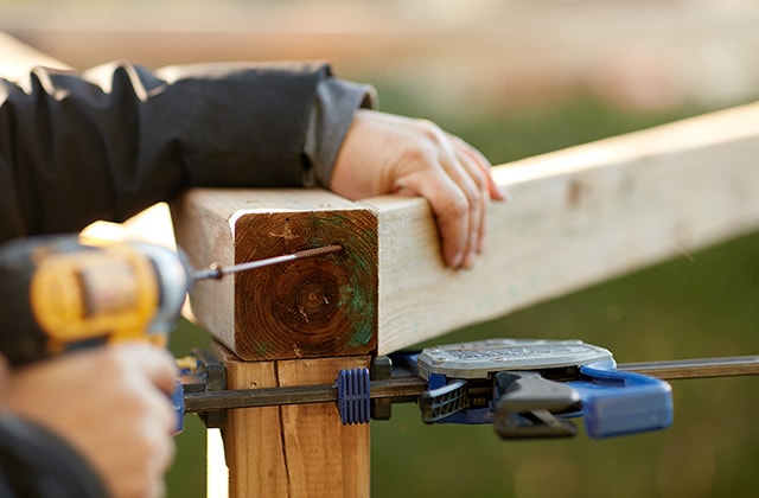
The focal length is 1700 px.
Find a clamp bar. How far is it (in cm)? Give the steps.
Pixel: (299, 394)
Opposite edges: (185, 403), (425, 387)
Size in pixels = sqrt((425 - 185)^2 + (403 - 387)^2) = 241 px
Real size: about 14.2 cm
Distance = focal length * real size / size in pixels = 1700 * 14.2 / 241 = 100.2 cm
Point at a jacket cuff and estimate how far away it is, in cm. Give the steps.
Pixel: (332, 125)
Opposite edges: (307, 186), (350, 82)
Size in pixels = sqrt((350 - 307)^2 + (186 - 82)^2) = 113 px
Real size: about 7.8 cm
Distance = focal length * real size / size in pixels = 1700 * 7.8 / 113 = 117.3 cm
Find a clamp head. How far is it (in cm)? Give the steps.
Pixel: (508, 356)
Opposite edges: (418, 363), (610, 353)
Size in pixels = sqrt((610 - 418)^2 + (363 - 353)^2) = 192 px
Real size: about 11.6 cm
Distance = focal length * real size / size in pixels = 1700 * 11.6 / 192 = 102.7 cm
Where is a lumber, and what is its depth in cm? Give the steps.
Pixel: (282, 289)
Opposite edges: (173, 209), (375, 323)
Size in pixels = sqrt((375 - 173)^2 + (323 - 209)^2) = 232 px
Real size: about 14.1 cm
Distance = focal length * real size / size in pixels = 1700 * 14.1 / 232 = 103.3 cm
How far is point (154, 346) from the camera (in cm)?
79.2
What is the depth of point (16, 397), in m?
0.766
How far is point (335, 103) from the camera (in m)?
1.187
